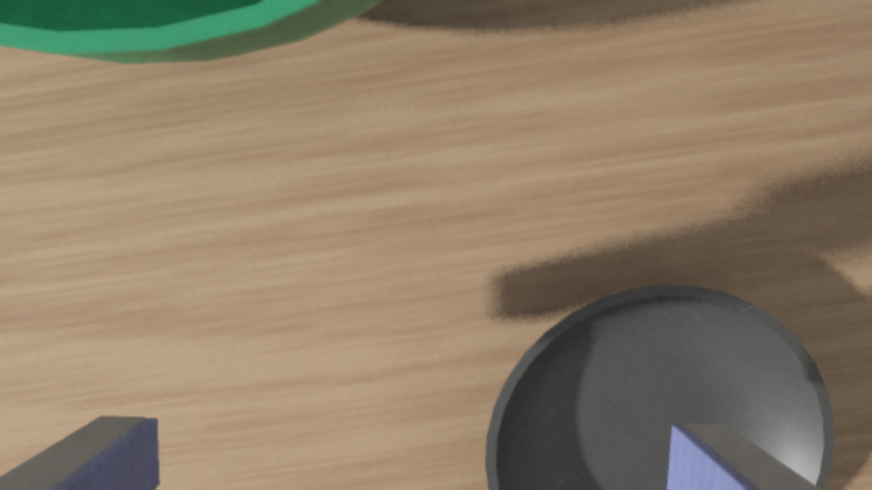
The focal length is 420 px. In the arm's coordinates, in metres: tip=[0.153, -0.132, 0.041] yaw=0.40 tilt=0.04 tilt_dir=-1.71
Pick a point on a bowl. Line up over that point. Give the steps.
Bowl: at (651, 384)
Spot straight below the gripper: (424, 361)
Gap right in the picture ≈ 0.072 m
Gap up in the picture ≈ -0.003 m
Picture right, in the arm's axes = (cos(yaw), sin(yaw)) = (cos(0.40), sin(0.40)) = (0.921, 0.389)
Picture up, in the arm's axes = (-sin(yaw), cos(yaw)) = (-0.389, 0.921)
Move = gap right × picture right + gap up × picture up = 0.072 × (0.921, 0.389) + (-0.003) × (-0.389, 0.921) = (0.067, 0.025) m
Goal = tip + move = (0.153, -0.132) + (0.067, 0.025) = (0.220, -0.107) m
Distance to move = √(0.067² + 0.025²) = 0.072 m
Lined up before moving (within 0.02 m)? 0.072 ≥ 0.02, so no
